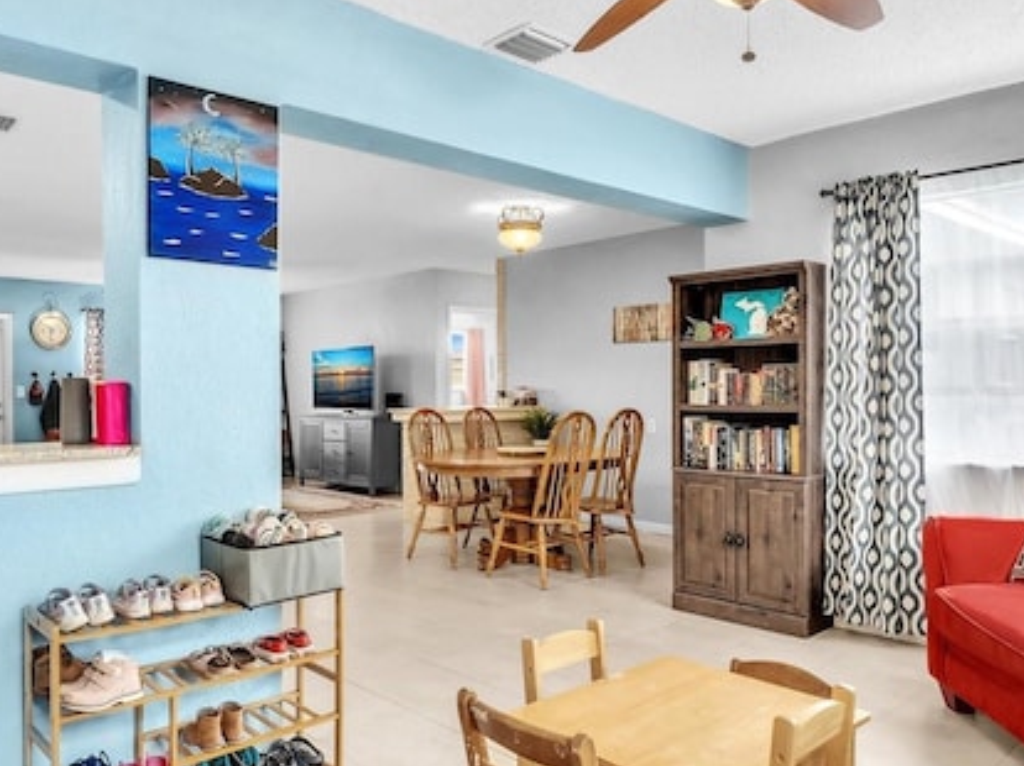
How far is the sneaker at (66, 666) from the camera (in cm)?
217.8
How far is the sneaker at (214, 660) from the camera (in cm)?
234.6
